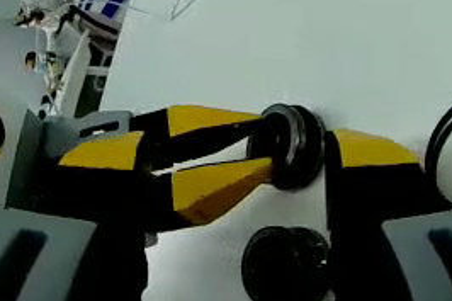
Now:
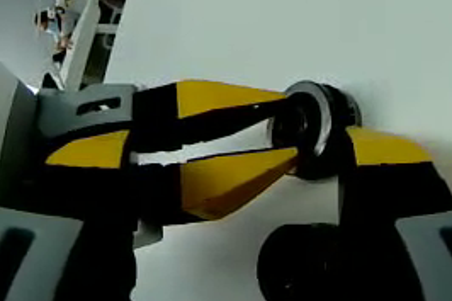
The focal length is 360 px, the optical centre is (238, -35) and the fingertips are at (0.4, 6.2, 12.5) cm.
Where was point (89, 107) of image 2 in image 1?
[89, 132]
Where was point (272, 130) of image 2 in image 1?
[250, 146]
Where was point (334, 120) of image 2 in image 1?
[303, 134]
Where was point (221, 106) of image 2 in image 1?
[207, 125]
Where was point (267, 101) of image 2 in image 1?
[246, 121]
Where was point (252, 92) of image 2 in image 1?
[233, 114]
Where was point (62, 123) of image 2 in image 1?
[66, 144]
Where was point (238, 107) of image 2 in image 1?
[221, 126]
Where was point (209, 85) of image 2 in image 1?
[196, 109]
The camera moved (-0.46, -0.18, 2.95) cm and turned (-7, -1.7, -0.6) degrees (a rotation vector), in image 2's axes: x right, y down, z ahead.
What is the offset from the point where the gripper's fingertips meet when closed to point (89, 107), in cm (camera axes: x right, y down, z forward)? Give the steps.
Match in image 1: (89, 132)
Lens distortion: too large to triangulate
Estimated depth ~ 16.1 cm
Right of the camera ~ -7.5 cm
Down from the camera ~ 7.2 cm
From the fingertips = (right, down, depth) - fingertips = (-7.5, 7.2, 16.1) - (0.4, 6.2, 12.5) = (-7.9, 1.0, 3.6) cm
Is that point where the fingertips would close? no
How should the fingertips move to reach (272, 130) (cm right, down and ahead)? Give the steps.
Match in image 1: (250, 146)
Lens distortion: too large to triangulate
Estimated depth ~ 14.9 cm
Right of the camera ~ 1.5 cm
Down from the camera ~ 7.3 cm
From the fingertips = (right, down, depth) - fingertips = (1.5, 7.3, 14.9) - (0.4, 6.2, 12.5) = (1.1, 1.1, 2.4) cm
Is that point where the fingertips would close? no
